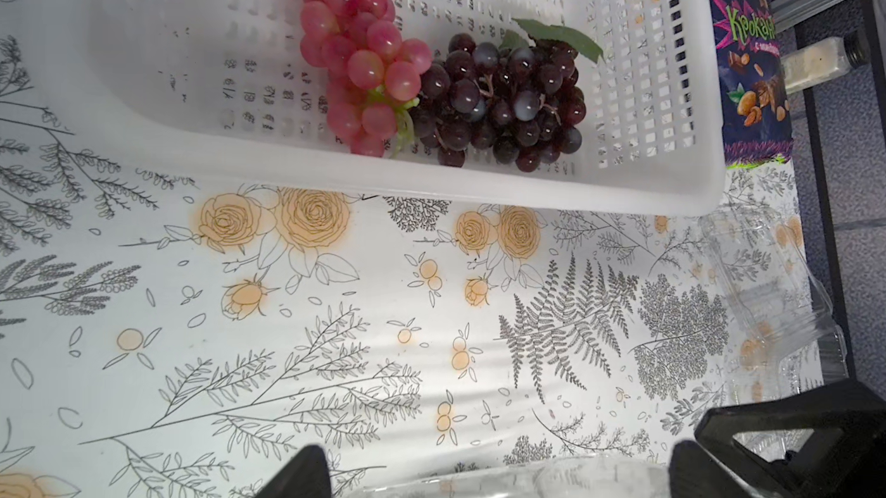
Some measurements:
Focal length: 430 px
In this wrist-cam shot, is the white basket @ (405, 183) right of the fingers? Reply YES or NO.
NO.

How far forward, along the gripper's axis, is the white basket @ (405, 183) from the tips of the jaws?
9.4 cm.

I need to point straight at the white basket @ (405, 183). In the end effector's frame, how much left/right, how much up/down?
3.5 cm left, 2.4 cm up.

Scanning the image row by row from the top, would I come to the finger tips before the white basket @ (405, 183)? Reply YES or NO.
NO.

